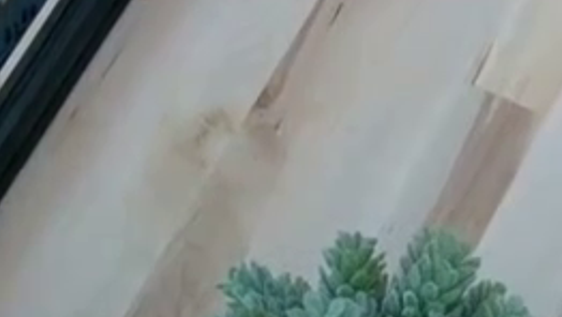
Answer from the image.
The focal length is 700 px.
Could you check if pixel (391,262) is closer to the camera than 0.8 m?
Yes.

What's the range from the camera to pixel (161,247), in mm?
347

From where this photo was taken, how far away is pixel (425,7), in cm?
35.3

